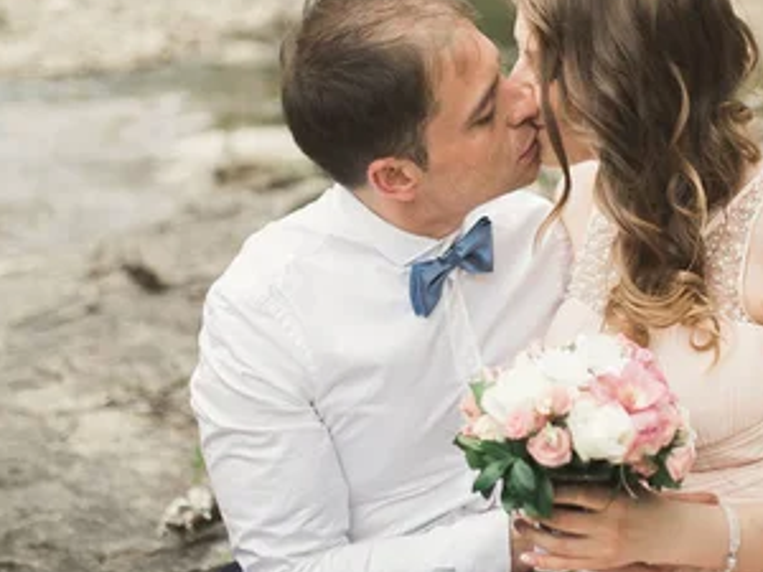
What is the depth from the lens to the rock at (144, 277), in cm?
565.2
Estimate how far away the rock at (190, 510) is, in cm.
359.2
